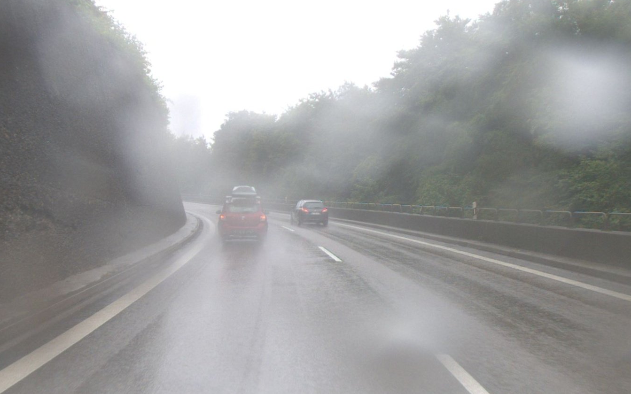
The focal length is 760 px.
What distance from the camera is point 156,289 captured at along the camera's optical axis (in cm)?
1317

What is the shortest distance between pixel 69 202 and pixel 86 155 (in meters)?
2.66

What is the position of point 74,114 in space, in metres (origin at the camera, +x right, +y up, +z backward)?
(-5.44, 1.77, -17.03)

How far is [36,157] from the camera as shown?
42.7ft

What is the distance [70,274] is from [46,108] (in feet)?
10.9

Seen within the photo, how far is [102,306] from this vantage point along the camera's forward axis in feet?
35.9

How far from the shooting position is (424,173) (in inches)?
2349

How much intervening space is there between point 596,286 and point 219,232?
539 inches

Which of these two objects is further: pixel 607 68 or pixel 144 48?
pixel 607 68

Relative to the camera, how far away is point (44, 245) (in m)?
12.6

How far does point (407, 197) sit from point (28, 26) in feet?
187

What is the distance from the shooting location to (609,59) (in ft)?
122

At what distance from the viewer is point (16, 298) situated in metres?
10.2

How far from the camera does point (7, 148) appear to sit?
1174 centimetres

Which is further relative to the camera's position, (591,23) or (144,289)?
(591,23)

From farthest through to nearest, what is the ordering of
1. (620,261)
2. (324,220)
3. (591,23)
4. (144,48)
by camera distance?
(324,220), (591,23), (144,48), (620,261)

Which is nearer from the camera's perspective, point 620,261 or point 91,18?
point 620,261

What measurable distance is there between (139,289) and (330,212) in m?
31.1

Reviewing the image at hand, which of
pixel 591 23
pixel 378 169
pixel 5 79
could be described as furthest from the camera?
pixel 378 169

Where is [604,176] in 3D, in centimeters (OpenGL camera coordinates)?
(1134, 78, -3005)

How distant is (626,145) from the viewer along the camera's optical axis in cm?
3046

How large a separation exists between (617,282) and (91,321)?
32.1 feet

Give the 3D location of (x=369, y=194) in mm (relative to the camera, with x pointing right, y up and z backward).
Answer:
(4619, 199, -65451)
